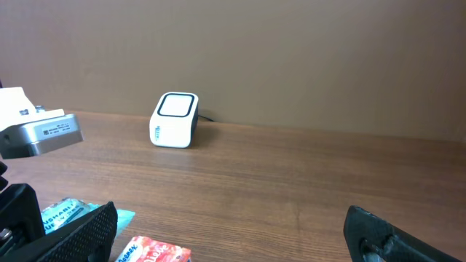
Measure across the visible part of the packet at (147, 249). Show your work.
Physical span ≈ 7.0 cm
Edge pixels: (124, 249), (188, 249)
Span in pixels = 188 - 124 = 64 px
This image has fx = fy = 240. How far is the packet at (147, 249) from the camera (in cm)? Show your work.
Distance = focal length * physical span / span in pixels = 240 * 7.0 / 64 = 26.2 cm
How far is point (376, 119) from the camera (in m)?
0.59
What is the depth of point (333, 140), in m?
0.57
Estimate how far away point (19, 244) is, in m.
0.14
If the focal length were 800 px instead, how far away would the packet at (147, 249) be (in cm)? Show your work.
Distance = focal length * physical span / span in pixels = 800 * 7.0 / 64 = 87.5 cm
